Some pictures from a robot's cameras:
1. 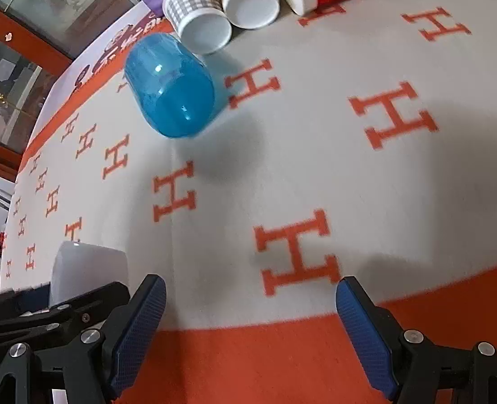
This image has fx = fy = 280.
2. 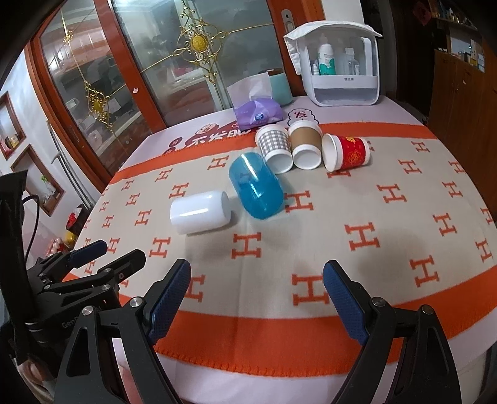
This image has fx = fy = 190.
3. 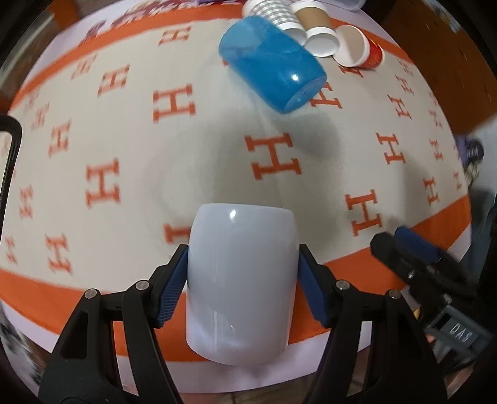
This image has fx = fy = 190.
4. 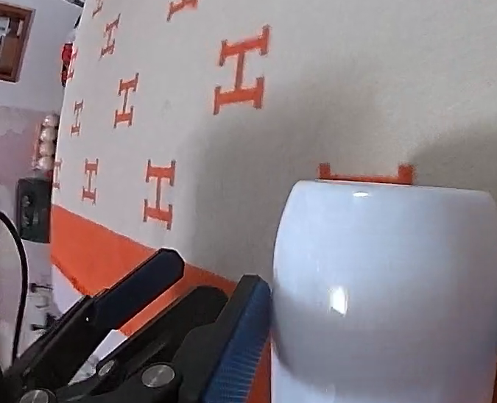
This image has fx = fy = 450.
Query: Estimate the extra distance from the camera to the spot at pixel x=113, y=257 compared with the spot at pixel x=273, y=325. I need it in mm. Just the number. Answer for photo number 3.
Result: 60
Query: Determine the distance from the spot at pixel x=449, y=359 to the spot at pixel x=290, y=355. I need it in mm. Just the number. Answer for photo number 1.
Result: 97
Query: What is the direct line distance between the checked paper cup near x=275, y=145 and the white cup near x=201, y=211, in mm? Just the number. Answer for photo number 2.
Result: 179
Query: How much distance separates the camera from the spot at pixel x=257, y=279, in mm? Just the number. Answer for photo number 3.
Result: 89
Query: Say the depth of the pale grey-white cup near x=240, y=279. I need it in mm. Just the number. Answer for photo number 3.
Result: 88
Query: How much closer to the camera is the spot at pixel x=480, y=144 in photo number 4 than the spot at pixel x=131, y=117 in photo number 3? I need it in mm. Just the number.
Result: 43
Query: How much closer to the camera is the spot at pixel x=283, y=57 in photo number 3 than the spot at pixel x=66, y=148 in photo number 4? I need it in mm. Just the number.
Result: 417
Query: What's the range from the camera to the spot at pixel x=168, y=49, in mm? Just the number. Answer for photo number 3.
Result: 196
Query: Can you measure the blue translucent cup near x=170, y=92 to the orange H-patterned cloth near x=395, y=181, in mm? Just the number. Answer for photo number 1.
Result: 167
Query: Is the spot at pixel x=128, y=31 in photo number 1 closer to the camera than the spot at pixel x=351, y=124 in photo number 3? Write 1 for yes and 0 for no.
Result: 0
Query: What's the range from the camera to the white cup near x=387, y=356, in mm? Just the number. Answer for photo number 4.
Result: 88
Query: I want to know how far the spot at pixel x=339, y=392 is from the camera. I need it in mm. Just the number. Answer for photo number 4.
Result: 94
